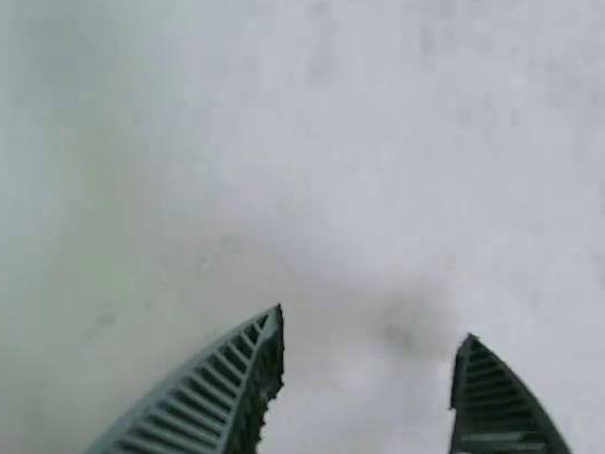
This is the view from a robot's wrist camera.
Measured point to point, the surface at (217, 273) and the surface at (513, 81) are 9.3 cm apart.
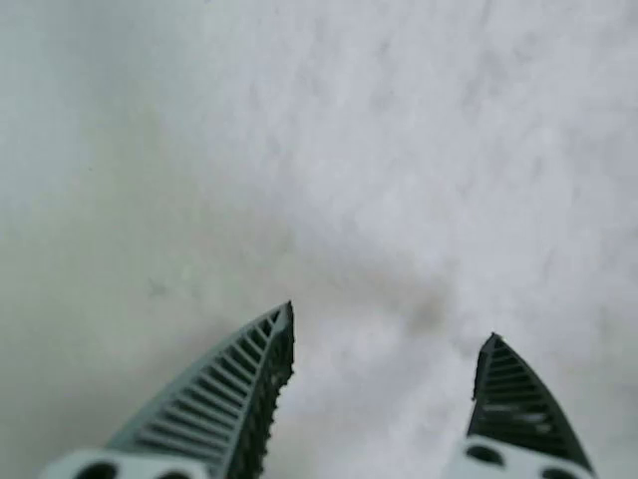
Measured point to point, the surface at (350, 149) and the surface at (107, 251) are 8.9 cm apart.
